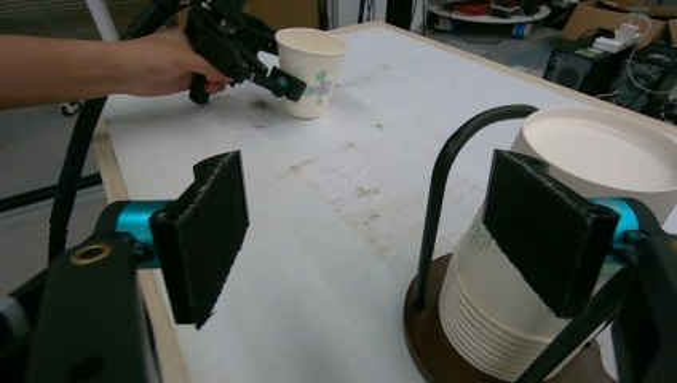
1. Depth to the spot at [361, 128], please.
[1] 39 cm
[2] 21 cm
[1]
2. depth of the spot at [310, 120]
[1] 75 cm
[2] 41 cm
[2]
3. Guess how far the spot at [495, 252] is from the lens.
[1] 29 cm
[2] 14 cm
[2]
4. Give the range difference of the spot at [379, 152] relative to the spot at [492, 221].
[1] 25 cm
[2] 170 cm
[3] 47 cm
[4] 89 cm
[1]
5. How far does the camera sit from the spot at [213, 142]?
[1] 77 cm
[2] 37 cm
[2]
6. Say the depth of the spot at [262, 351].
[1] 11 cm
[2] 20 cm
[2]
